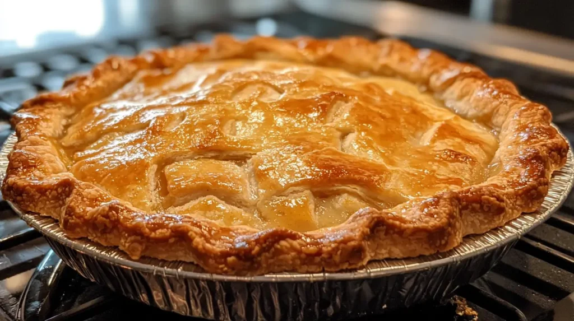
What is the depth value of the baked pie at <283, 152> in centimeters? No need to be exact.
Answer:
around 34cm
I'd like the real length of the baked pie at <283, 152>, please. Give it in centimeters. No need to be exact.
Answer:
around 23cm
